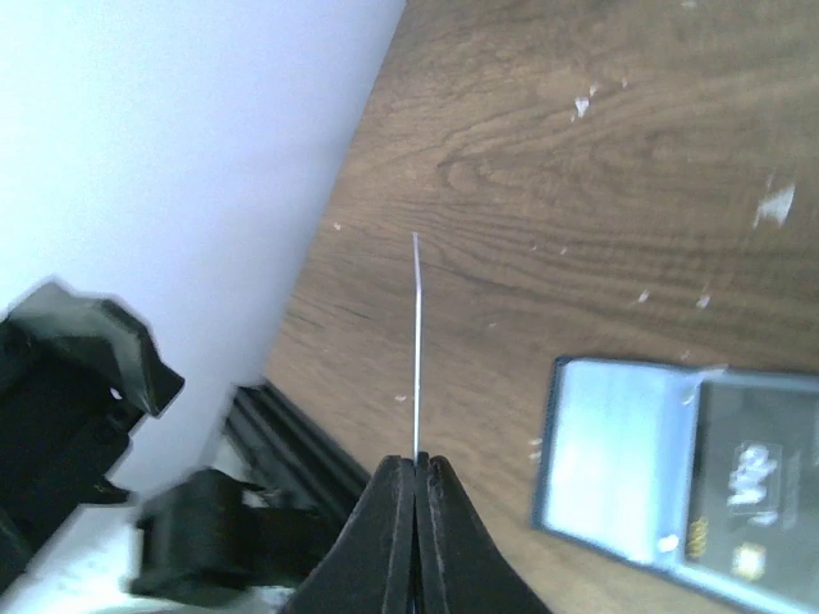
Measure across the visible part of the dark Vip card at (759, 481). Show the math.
Actual span ≈ 8.2 cm
Endpoints: (752, 583), (767, 389)
Apparent span = √((767 − 752)² + (583 − 389)²) = 195 px
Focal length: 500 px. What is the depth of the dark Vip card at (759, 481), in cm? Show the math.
Distance from the camera = focal length × actual span / apparent span = 500 × 8.2 / 195 = 21.0 cm
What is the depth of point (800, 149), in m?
0.250
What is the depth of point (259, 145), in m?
0.639
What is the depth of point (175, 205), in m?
0.597
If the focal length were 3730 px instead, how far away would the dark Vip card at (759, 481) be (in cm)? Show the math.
Distance from the camera = focal length × actual span / apparent span = 3730 × 8.2 / 195 = 156.9 cm
